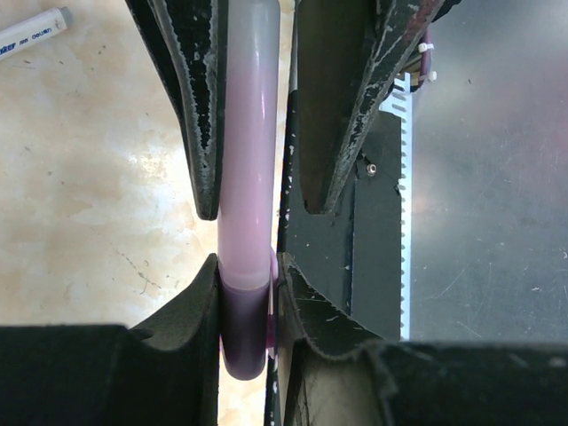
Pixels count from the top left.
which farther the point at x=469, y=91 vs the point at x=84, y=310 - the point at x=469, y=91
viewer distance to the point at x=98, y=250 - 22.4 cm
viewer distance to the point at x=534, y=229 - 45.1 cm
depth to the point at x=199, y=205 - 9.7 cm
deeper object, the point at x=73, y=234 vs the point at x=204, y=101 - the point at x=73, y=234
the point at x=84, y=310–the point at x=469, y=91 distance - 42.2 cm
